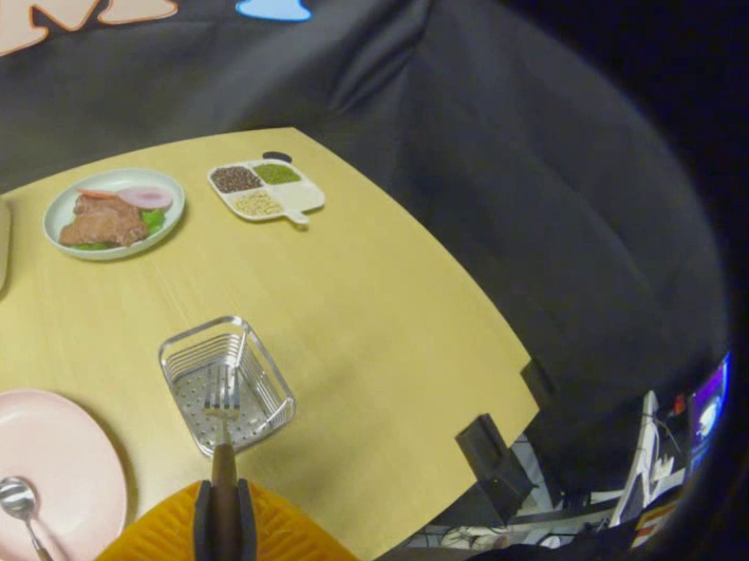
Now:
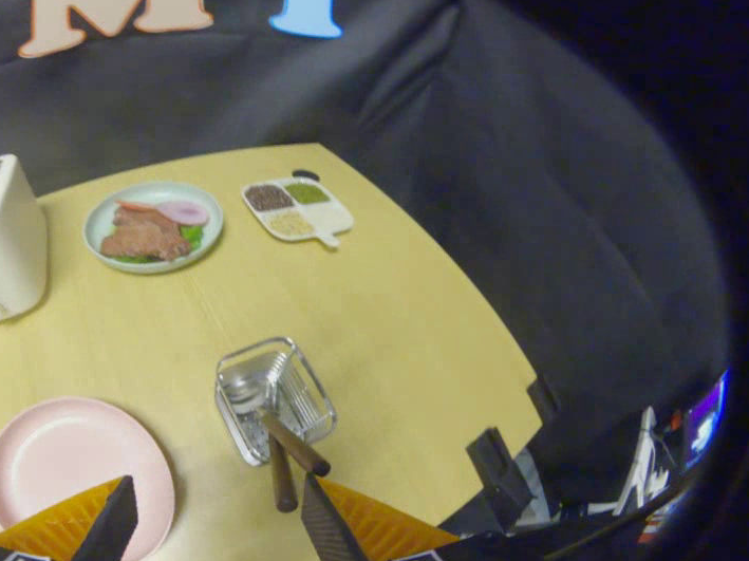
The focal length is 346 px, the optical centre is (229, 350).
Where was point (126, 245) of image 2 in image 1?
[84, 232]
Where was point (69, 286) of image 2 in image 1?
[29, 278]
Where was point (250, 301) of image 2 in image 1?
[212, 284]
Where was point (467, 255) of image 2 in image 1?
[453, 236]
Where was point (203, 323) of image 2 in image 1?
[161, 309]
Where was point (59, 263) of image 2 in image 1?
[21, 255]
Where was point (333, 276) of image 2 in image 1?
[303, 256]
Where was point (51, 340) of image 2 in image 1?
[9, 332]
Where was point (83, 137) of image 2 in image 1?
[50, 131]
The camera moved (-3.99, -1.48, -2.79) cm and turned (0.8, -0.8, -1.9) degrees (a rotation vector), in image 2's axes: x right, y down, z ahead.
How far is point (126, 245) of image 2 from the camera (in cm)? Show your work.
Same point in image 1: (84, 232)
Lens distortion: too large to triangulate
Estimated depth ≈ 43.6 cm
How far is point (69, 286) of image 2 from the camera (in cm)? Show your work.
Same point in image 1: (29, 278)
Lens distortion: too large to triangulate
Estimated depth ≈ 43.4 cm
